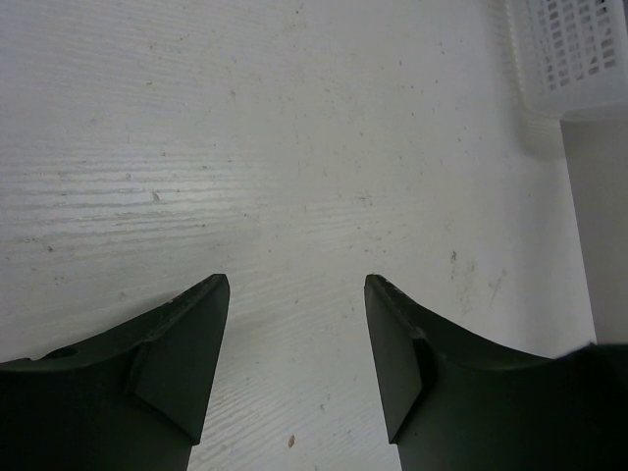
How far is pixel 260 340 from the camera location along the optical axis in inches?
7.37

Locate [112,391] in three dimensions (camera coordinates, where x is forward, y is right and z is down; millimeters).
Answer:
(64, -33, 25)

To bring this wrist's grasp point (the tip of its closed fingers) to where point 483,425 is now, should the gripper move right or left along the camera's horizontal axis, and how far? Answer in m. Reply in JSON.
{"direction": "right", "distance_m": 0.031}

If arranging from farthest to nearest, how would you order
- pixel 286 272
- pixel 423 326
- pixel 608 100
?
pixel 608 100 > pixel 286 272 > pixel 423 326

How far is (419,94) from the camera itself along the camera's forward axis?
0.306 metres

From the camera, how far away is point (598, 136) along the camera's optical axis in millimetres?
573

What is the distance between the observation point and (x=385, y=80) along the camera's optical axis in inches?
10.93

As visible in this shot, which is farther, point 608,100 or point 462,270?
point 608,100

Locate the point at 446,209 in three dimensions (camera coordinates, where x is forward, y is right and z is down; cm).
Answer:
(31.7, 11.7, -2.6)

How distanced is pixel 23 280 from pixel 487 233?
356mm

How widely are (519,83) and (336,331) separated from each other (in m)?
0.408

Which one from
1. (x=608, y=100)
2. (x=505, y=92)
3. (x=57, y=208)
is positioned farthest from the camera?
(x=505, y=92)

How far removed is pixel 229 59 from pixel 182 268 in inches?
4.22

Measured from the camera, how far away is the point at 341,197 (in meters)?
0.235

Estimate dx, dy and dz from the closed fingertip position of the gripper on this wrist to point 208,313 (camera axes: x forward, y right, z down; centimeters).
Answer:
(-2.7, -2.7, 0.7)

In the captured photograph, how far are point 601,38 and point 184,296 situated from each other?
473 millimetres

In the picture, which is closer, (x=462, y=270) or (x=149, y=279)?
(x=149, y=279)

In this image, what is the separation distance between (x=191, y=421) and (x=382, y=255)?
17.6 cm

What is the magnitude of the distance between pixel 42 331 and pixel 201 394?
63 mm

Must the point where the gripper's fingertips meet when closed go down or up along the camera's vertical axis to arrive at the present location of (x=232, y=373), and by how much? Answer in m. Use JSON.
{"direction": "down", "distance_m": 0.044}

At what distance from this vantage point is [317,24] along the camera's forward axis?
236mm

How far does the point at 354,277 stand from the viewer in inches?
9.28

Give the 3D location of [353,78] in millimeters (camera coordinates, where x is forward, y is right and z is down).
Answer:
(254, 31, -109)

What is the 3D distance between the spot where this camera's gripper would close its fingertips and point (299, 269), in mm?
59

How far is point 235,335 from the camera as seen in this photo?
17.9cm

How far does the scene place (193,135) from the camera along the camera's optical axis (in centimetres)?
17.5

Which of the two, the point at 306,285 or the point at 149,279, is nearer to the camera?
the point at 149,279
